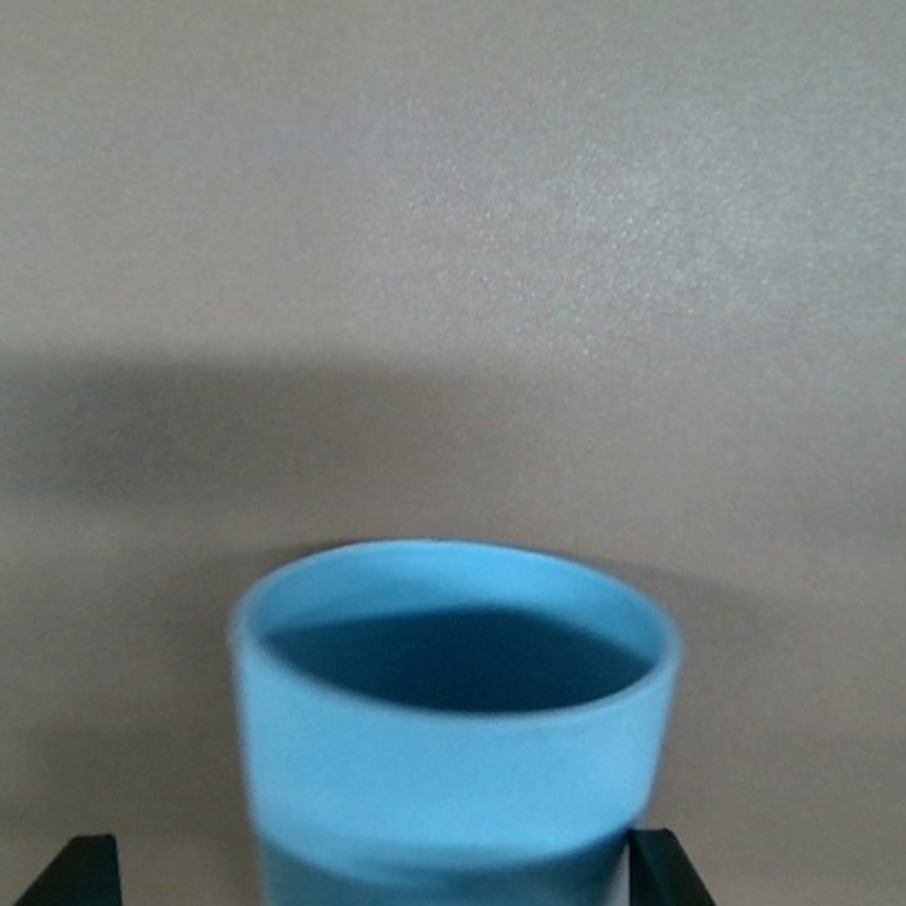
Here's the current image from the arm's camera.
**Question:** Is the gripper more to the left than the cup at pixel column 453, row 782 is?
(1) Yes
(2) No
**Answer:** (1) Yes

